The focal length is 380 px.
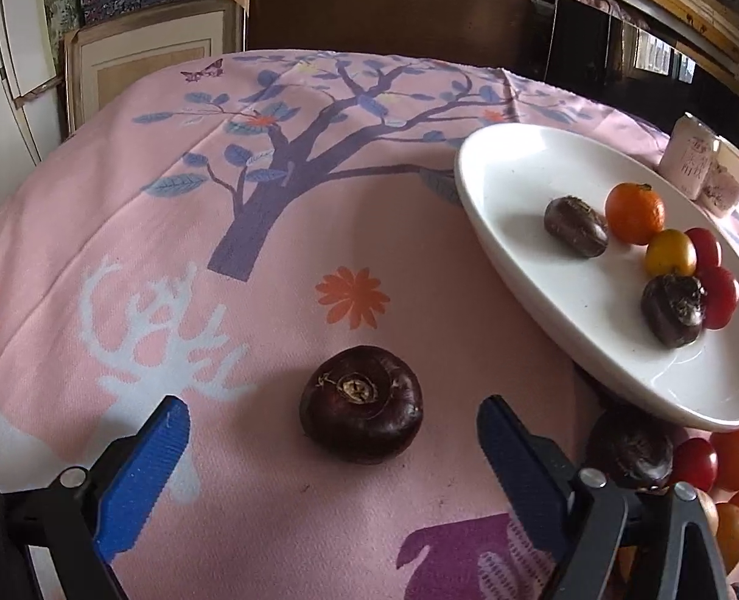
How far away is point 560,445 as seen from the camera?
129 millimetres

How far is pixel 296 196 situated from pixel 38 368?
0.553 feet

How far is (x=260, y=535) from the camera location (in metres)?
0.10

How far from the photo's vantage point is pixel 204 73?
374mm

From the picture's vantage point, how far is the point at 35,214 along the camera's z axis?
0.17m

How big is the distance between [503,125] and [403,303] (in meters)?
0.17

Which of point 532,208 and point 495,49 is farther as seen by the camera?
point 495,49

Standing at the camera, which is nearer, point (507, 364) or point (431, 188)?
point (507, 364)

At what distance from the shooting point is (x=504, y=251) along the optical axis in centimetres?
13.9

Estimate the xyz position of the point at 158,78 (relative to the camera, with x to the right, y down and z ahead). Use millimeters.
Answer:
(-271, -297, 374)

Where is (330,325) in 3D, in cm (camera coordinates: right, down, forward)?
(-1.6, 1.1, 15.6)

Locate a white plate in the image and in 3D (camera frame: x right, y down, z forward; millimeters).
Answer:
[514, 184], at (97, -75, 227)

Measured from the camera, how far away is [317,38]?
86.3cm

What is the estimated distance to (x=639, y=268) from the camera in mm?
196

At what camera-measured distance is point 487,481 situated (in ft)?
0.39

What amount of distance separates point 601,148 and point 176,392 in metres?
0.35

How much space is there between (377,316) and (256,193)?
0.11 meters

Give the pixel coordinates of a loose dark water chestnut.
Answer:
(361, 403)

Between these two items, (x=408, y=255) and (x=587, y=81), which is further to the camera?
(x=587, y=81)
